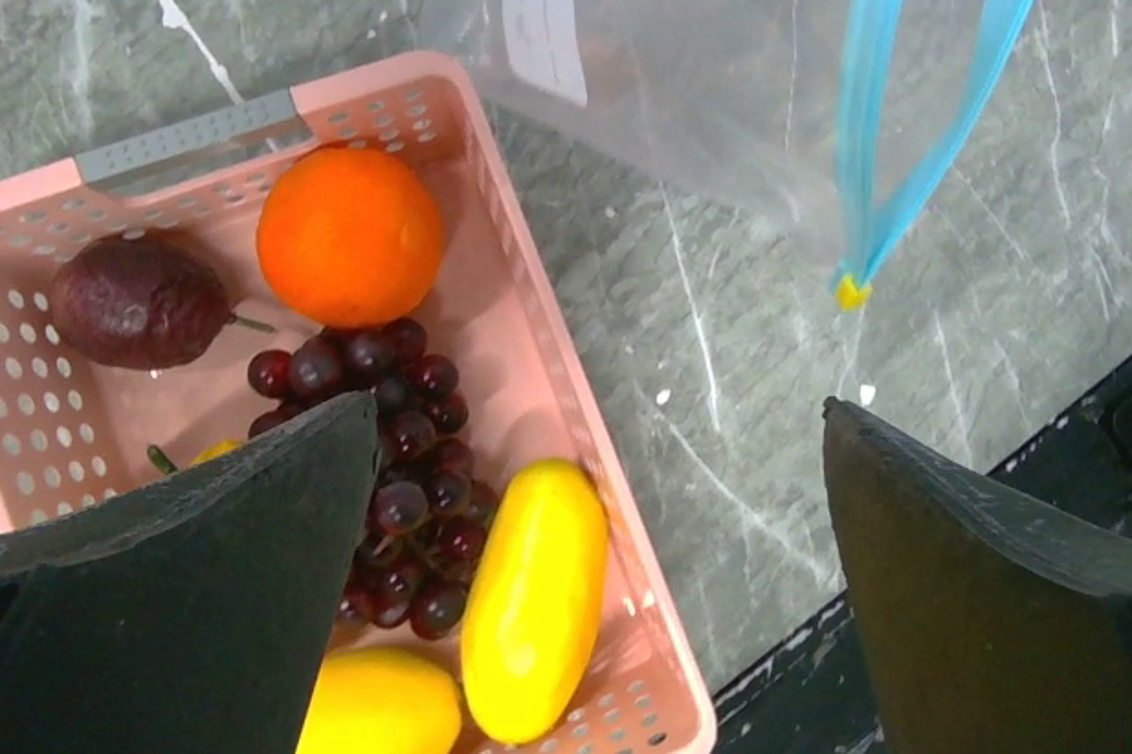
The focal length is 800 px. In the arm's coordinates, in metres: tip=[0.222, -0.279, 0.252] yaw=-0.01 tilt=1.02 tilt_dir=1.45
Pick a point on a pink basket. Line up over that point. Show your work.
Pink basket: pixel (61, 419)
Where the gripper would land: (531, 411)
Error right in the image ≈ -0.193 m
Error up in the image ≈ -0.005 m
Image right, in the arm's axes = (cos(yaw), sin(yaw)) = (cos(-0.01), sin(-0.01)) = (1.000, -0.010)
Image up, in the arm's axes = (-sin(yaw), cos(yaw)) = (0.010, 1.000)
Move = error right · image right + error up · image up = -0.193 · (1.000, -0.010) + (-0.005) · (0.010, 1.000) = (-0.193, -0.003) m
New position = tip + move = (0.222, -0.279) + (-0.193, -0.003) = (0.029, -0.282) m
Distance to move = √((-0.193)² + (-0.003)²) = 0.193 m
Lined up to begin with (within 0.02 m)? 0.193 ≥ 0.02, so no
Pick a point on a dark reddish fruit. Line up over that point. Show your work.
Dark reddish fruit: pixel (272, 364)
Where the gripper would land: (531, 411)
Error right in the image ≈ -0.106 m
Error up in the image ≈ 0.018 m
Image right, in the arm's axes = (cos(yaw), sin(yaw)) = (cos(-0.01), sin(-0.01)) = (1.000, -0.010)
Image up, in the arm's axes = (-sin(yaw), cos(yaw)) = (0.010, 1.000)
Move = error right · image right + error up · image up = -0.106 · (1.000, -0.010) + 0.018 · (0.010, 1.000) = (-0.106, 0.019) m
New position = tip + move = (0.222, -0.279) + (-0.106, 0.019) = (0.116, -0.260) m
Distance to move = √((-0.106)² + 0.019²) = 0.108 m
Lined up to begin with (within 0.02 m)? 0.108 ≥ 0.02, so no
